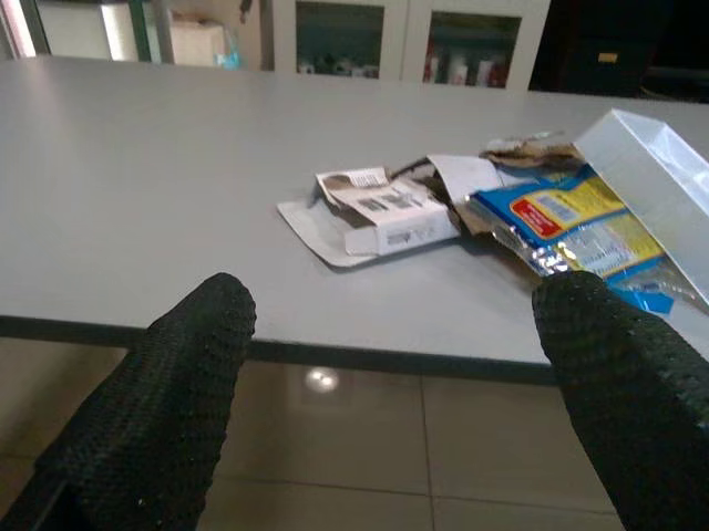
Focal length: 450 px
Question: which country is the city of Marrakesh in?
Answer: Marrakesh is in Morocco.

Question: how far away is point <645, 455> from the camera in this shot
Report lengths in mm. Format: JSON
Answer: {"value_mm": 65}

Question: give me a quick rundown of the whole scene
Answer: A pale grey table fills most of the view, with torn and flattened packaging, a blue and yellow wrapper and a white box toward the right. Two black textured gripper fingers reach in from the bottom corners. Behind the table there are white-framed cabinet doors with glass panels, and a shiny beige floor shows below.

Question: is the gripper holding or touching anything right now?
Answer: No, the two black fingers are open with nothing between them.

Question: 500 millimeters: is the carton at <382, 209> farther than that from the camera? Format: JSON
Answer: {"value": false}

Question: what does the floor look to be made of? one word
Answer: Tile

Question: Distance of point <597, 308> from the lens in mm? Format: JSON
Answer: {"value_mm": 80}

Question: What's the distance from my viewpoint to point <511, 66> in mm? Format: JSON
Answer: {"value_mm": 1219}

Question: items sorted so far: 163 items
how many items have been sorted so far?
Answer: 163 items have been sorted so far.

